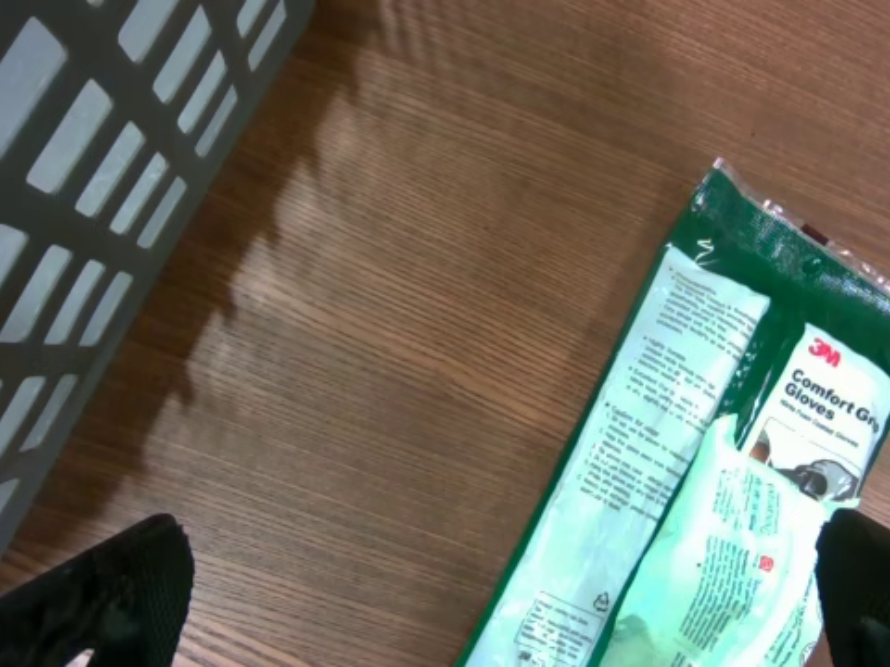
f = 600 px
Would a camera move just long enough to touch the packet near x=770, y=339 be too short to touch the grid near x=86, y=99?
no
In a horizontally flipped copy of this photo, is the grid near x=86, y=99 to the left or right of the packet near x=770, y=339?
right
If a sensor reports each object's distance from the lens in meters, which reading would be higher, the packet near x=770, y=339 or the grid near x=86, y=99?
the packet
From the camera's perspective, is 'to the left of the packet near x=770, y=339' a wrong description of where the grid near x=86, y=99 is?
no
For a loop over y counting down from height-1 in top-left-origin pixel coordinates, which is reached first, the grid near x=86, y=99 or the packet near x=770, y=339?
the packet
